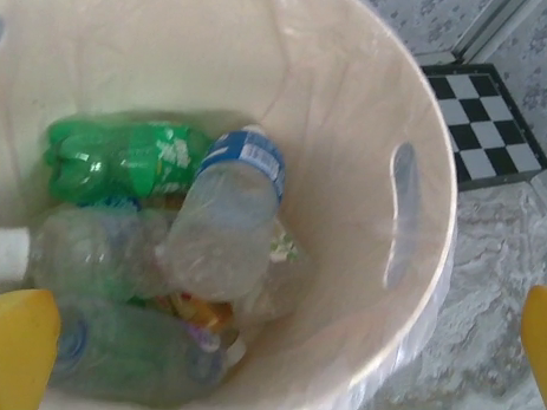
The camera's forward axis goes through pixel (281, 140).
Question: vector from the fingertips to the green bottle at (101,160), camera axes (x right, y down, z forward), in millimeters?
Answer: (-130, -21, 238)

